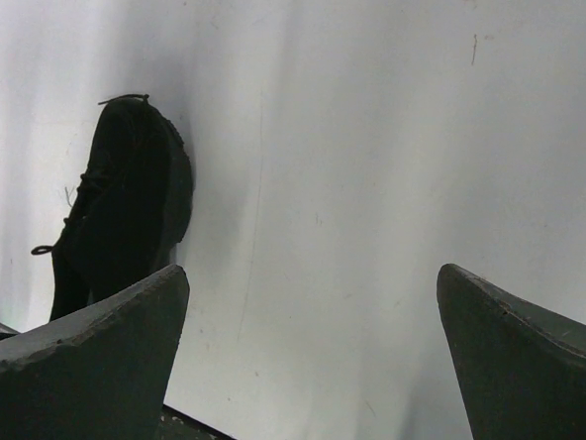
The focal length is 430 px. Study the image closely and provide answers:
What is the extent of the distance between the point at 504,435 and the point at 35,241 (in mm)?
672

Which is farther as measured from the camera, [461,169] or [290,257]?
[290,257]

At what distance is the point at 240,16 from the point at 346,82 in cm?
15.6

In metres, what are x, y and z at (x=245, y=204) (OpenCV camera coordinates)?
(-0.048, -0.016, 0.440)

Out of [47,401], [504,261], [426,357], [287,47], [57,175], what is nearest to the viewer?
[47,401]

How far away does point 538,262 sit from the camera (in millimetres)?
305

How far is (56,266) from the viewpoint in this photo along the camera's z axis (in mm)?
428

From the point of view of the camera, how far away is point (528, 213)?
310 mm

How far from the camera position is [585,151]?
0.294 m

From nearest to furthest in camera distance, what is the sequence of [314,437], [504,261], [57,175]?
[504,261] < [314,437] < [57,175]

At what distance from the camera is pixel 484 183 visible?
0.327 m

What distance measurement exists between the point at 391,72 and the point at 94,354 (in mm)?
347

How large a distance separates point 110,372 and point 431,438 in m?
0.318

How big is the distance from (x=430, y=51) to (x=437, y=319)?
0.224 metres

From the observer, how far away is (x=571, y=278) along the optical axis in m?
0.294

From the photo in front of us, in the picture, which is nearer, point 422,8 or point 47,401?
point 47,401

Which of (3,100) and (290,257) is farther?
(3,100)

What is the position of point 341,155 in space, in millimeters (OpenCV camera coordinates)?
(45, -59, 389)

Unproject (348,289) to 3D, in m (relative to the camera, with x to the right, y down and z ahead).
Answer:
(0.050, 0.062, 0.379)

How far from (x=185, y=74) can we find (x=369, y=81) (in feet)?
0.745

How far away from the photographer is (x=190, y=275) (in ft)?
1.551

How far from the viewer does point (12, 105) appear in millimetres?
674

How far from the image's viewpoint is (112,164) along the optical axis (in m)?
0.437
